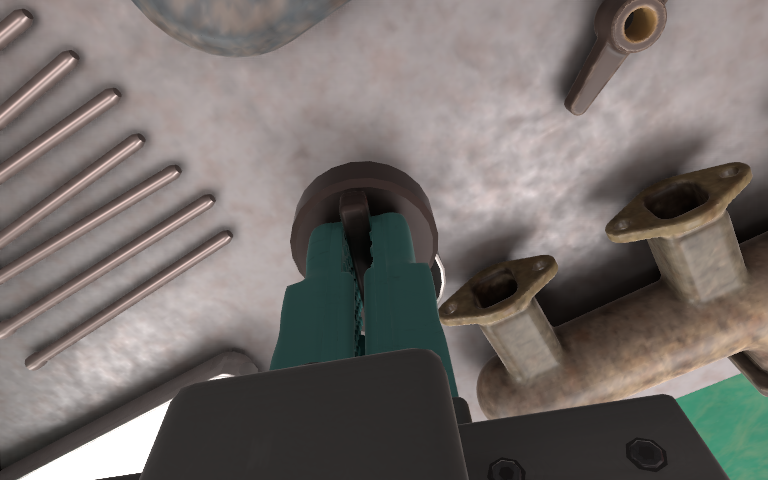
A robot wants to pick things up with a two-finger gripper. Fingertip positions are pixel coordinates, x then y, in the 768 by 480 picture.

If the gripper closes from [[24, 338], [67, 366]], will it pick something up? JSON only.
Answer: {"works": false, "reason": "off_balance"}

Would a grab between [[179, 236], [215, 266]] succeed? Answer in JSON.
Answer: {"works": false, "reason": "off_balance"}

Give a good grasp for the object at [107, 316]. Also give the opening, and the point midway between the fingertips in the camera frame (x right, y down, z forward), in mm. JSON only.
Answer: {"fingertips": [[108, 285], [143, 313]], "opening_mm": 32, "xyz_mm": [-183, 42, 353]}

